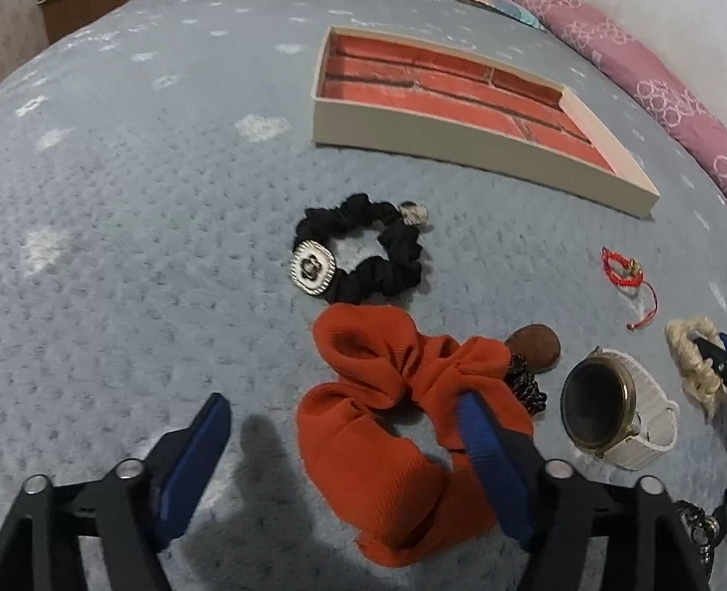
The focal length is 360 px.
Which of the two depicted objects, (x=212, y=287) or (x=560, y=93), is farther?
(x=560, y=93)

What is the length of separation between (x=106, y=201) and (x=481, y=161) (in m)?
0.26

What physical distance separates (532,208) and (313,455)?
22.0cm

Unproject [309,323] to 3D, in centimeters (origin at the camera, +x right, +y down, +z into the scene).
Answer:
(-2.3, 1.2, 15.6)

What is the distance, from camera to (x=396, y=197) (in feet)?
0.70

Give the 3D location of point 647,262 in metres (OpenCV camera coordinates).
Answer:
(0.245, -0.030, 0.237)

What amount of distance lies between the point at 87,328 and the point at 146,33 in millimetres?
594

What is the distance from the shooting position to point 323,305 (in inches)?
6.38

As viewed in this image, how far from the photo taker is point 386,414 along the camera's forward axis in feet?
0.45

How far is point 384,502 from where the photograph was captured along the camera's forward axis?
87 mm

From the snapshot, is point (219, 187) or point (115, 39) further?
point (115, 39)

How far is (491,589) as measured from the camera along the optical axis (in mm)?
97

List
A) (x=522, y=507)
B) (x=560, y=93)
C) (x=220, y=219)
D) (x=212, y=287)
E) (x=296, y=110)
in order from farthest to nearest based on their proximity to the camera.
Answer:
(x=560, y=93), (x=296, y=110), (x=220, y=219), (x=212, y=287), (x=522, y=507)

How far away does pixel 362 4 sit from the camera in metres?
0.64

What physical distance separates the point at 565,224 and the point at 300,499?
246mm

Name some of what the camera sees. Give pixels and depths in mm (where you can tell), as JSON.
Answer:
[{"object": "larger scrunchie", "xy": [389, 435]}, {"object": "watch", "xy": [616, 406], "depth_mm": 122}, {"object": "cord bracelet", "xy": [625, 278]}, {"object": "bed cover", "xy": [82, 226], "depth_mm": 161}, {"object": "tray", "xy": [465, 139], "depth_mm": 227}]

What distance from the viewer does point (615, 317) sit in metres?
0.19

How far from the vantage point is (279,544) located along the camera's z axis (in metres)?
0.10
